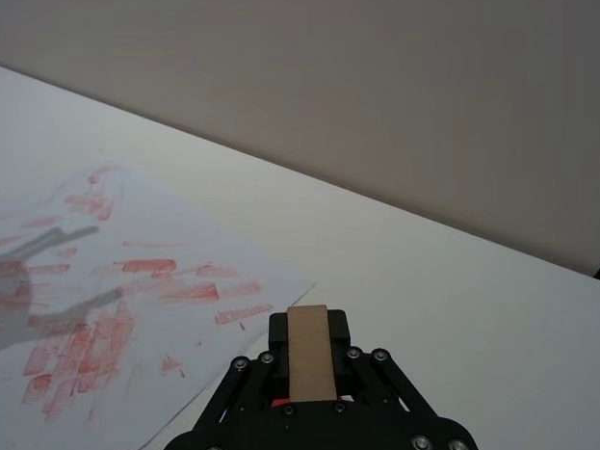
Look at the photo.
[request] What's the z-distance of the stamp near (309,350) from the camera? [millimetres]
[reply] 148 millimetres.
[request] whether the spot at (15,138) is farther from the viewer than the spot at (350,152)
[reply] Yes.
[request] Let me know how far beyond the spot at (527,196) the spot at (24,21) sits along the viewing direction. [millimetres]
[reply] 259 millimetres.
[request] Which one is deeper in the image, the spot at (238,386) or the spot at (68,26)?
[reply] The spot at (68,26).
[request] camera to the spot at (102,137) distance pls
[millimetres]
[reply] 481 millimetres.
